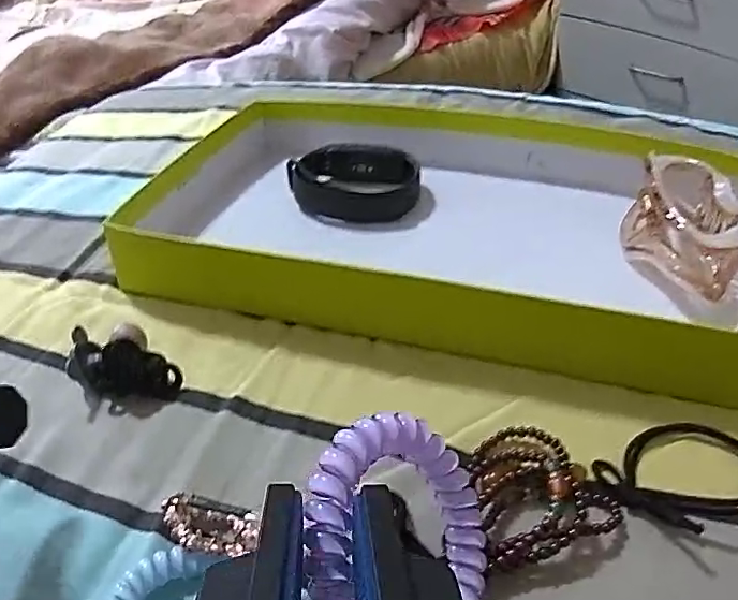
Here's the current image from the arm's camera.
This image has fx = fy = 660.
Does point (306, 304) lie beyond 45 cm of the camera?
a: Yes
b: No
b: No

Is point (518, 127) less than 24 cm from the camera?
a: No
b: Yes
a: No

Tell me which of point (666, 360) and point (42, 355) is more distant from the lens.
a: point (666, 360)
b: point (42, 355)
b: point (42, 355)

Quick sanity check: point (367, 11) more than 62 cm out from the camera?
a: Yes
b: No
a: Yes

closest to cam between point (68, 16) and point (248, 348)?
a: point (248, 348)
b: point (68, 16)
a: point (248, 348)

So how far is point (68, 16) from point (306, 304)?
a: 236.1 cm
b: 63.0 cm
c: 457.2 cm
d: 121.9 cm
d: 121.9 cm

